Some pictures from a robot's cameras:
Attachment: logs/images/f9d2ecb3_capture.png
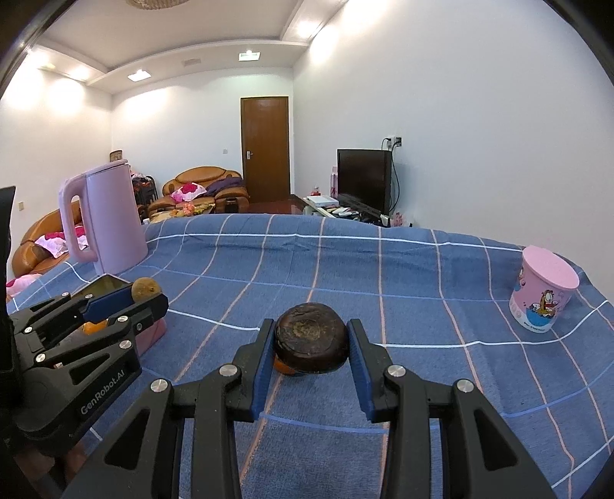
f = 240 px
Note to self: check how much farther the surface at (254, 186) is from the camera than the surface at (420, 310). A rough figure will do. 385 centimeters more distance.
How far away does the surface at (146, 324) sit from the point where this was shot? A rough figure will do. Roughly 12 centimeters.
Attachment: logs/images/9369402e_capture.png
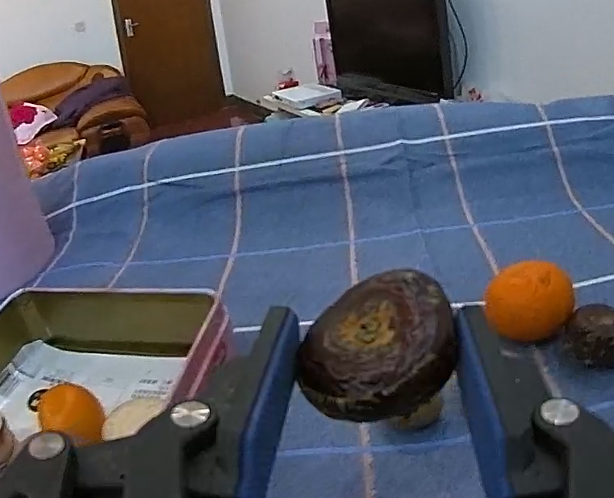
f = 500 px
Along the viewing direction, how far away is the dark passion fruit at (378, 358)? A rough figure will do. Around 11 centimeters.
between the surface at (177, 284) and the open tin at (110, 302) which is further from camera The surface at (177, 284) is the more distant one.
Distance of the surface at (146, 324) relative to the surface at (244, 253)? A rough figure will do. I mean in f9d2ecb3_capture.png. 25 centimeters
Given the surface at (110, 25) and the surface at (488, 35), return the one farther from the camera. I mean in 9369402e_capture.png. It's the surface at (110, 25).
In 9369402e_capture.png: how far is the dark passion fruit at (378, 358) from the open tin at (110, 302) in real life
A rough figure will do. I'd say 20 centimeters.
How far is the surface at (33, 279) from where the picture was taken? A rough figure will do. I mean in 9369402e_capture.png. Looks like 39 centimeters.
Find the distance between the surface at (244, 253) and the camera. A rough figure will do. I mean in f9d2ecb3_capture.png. 37 centimeters.
